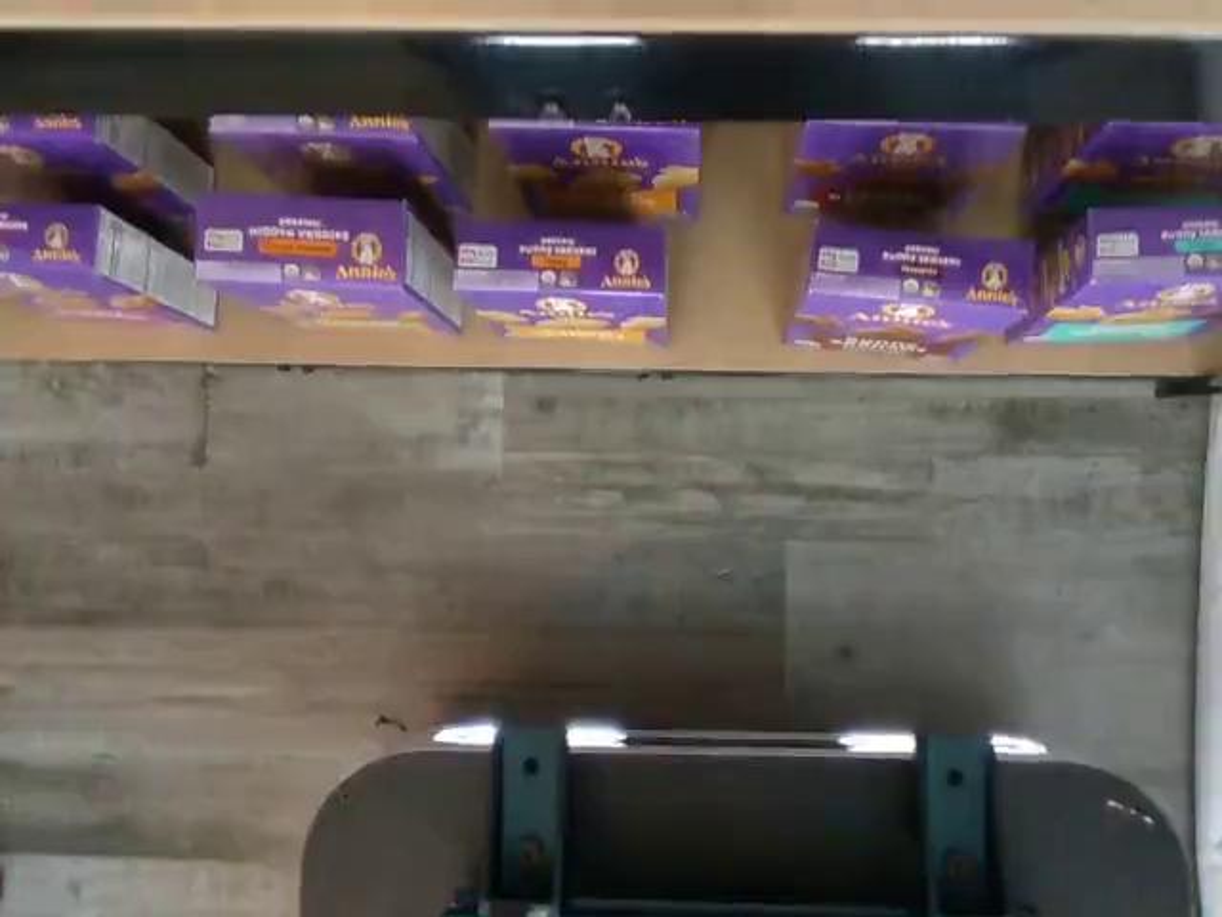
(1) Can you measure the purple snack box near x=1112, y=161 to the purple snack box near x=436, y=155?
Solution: 457 millimetres
